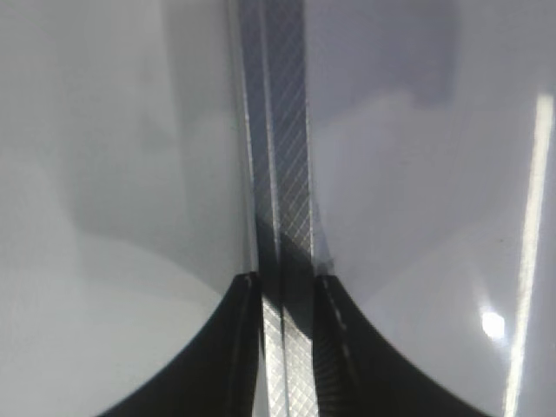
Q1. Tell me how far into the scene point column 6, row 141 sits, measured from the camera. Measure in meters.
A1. The distance between the camera and point column 6, row 141 comes out to 0.109 m.

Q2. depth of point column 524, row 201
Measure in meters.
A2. The estimated depth of point column 524, row 201 from the camera is 0.134 m.

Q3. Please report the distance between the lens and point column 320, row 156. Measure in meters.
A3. Relative to the camera, point column 320, row 156 sits at a depth of 0.117 m.

